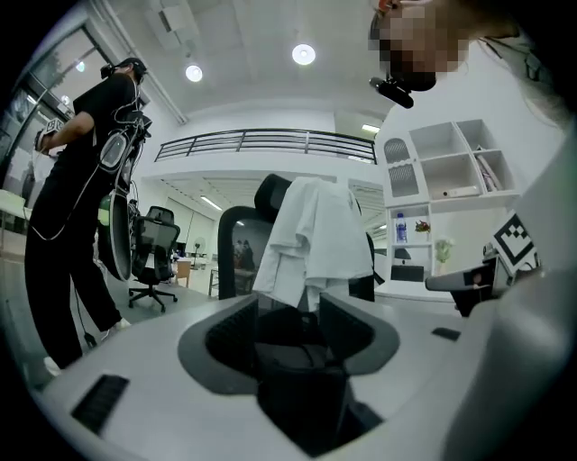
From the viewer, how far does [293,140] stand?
276.3 cm

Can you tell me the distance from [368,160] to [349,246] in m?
3.356

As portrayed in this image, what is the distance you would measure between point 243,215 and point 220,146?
3.428m

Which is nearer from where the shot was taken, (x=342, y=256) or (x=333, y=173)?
(x=342, y=256)

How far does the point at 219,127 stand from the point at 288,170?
256.9 centimetres

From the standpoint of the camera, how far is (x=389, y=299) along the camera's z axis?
0.433 metres

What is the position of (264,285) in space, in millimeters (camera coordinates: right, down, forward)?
(-57, 125, 287)

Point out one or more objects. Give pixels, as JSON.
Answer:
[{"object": "dark bag", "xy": [302, 379]}]

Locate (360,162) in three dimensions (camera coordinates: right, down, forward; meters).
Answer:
(1.417, -1.370, 2.408)

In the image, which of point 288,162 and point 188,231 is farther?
point 188,231

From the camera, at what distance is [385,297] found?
1.473ft

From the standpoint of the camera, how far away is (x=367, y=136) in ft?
12.072

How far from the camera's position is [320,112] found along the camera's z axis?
124.55 inches

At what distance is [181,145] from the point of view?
2745mm

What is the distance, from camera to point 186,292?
1.832m

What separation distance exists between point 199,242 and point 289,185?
5512 millimetres

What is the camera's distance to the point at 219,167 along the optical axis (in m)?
2.427

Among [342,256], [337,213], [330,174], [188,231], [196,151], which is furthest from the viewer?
[188,231]
